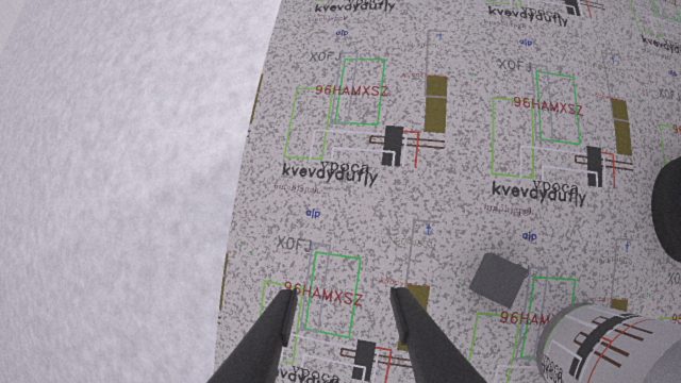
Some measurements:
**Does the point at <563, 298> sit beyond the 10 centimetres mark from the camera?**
yes

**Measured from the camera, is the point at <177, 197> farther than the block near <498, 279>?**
yes

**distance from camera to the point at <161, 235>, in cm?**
approximately 114.7 centimetres

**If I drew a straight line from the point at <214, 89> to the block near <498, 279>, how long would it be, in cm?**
approximately 124.4 centimetres

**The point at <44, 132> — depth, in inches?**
approximately 60.6 inches

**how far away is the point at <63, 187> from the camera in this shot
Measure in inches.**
approximately 54.1 inches

